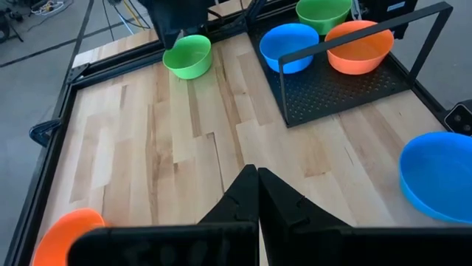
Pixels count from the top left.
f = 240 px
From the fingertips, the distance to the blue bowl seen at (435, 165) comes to 35.8 cm.
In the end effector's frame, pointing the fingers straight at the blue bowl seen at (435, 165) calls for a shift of 27.3 cm to the right and 10.1 cm down.
